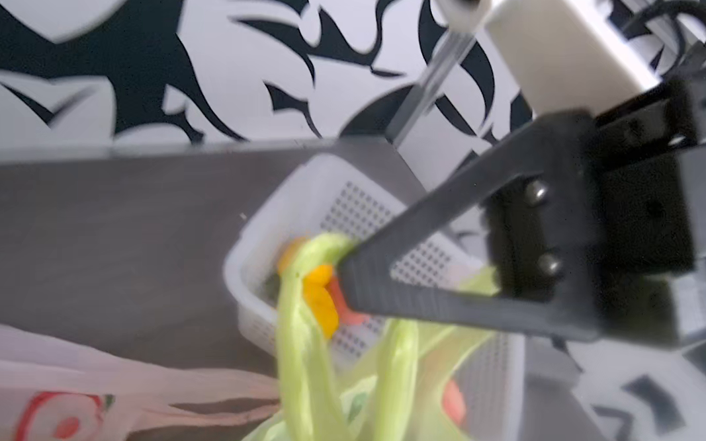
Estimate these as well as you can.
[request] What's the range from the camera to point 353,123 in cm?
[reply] Point 353,123 is at a depth of 87.4 cm.
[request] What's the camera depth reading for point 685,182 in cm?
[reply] The image puts point 685,182 at a depth of 10.3 cm.
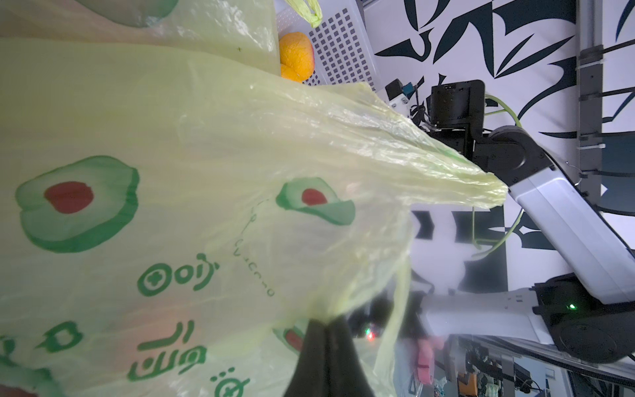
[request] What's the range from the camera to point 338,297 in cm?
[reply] Point 338,297 is at a depth of 10.8 cm.
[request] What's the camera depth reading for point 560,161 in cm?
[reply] The image puts point 560,161 at a depth of 51.7 cm.
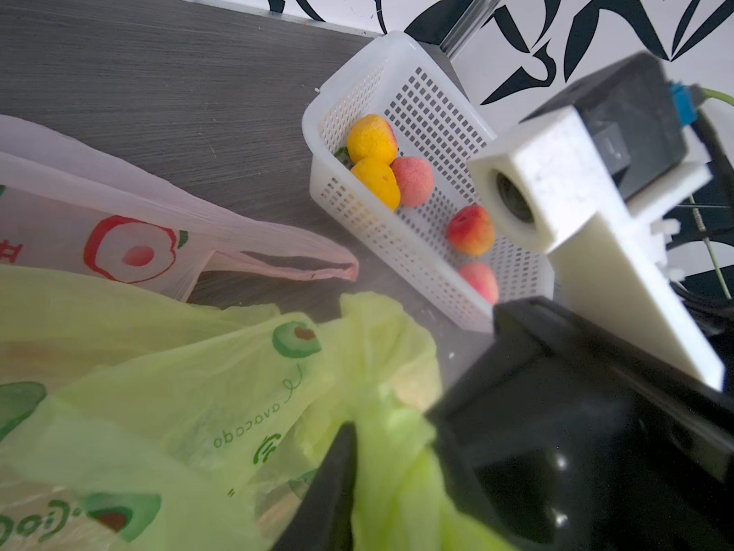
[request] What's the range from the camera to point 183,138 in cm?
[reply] Point 183,138 is at a depth of 31.0 cm.
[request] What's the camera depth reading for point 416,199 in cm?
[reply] The image puts point 416,199 at a depth of 39.2 cm.
